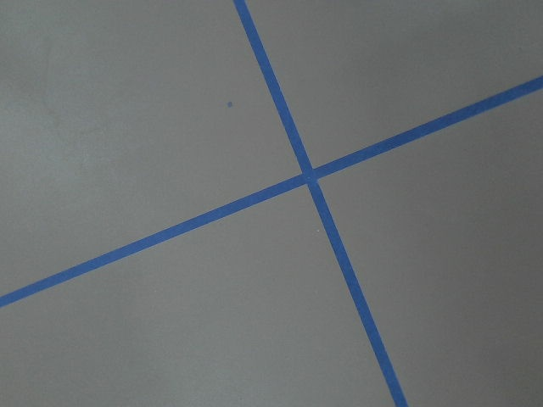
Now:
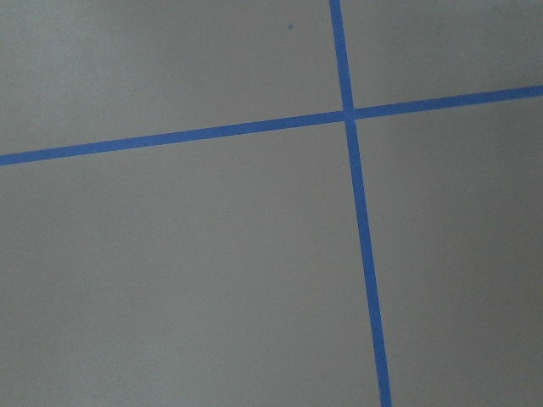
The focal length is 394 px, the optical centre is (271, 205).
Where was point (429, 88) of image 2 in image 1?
[384, 128]
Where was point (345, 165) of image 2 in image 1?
[319, 228]
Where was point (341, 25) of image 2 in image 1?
[279, 90]
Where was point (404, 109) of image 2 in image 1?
[363, 156]
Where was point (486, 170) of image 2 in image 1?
[466, 197]
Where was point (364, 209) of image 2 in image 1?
[349, 268]
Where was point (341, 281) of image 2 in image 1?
[345, 345]
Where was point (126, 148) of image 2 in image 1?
[108, 263]
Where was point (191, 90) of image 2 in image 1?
[152, 192]
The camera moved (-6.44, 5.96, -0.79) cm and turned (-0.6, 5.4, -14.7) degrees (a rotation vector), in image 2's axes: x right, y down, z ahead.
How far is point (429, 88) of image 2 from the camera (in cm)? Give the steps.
Same point in image 1: (384, 128)
Lens distortion: small
Without the rotation = (384, 128) rotated by (0.6, -5.4, 14.7) degrees = (361, 152)
Shift in x = 361 - 429 = -68 px
Pixels from centre = 361 - 271 = 90 px
Depth = (focal length * move right - pixels from centre * move ahead) / shift = (394 * (-6.44) - 90 * (-0.79)) / (-68) = (-2537.36 - (-71.1)) / (-68) = -2466.26 / (-68) = 36.3 cm
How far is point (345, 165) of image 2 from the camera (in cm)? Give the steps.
Same point in image 1: (319, 228)
Lens distortion: small
Without the rotation = (319, 228) rotated by (0.6, -5.4, 14.7) degrees = (275, 230)
Shift in x = 275 - 345 = -70 px
Pixels from centre = 275 - 271 = 4 px
Depth = (focal length * move right - pixels from centre * move ahead) / shift = (394 * (-6.44) - 4 * (-0.79)) / (-70) = (-2537.36 - (-3.16)) / (-70) = -2534.2 / (-70) = 36.2 cm
